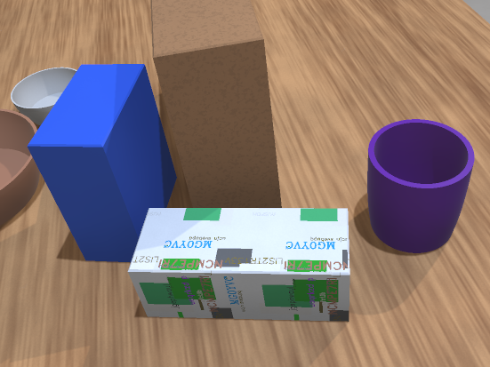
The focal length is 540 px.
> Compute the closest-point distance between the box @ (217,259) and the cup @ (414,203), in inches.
0.8 inches
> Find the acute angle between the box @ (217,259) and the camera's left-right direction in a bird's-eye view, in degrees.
7 deg
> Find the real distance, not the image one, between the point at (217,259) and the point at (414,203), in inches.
3.9 inches
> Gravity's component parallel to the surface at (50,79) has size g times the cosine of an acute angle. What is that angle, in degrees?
14 deg
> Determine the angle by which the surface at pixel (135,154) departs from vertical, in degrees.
0 deg
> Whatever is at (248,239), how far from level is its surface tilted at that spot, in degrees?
0 deg
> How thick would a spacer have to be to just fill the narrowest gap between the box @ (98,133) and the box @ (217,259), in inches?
0.3 inches
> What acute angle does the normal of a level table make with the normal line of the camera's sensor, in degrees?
45 deg
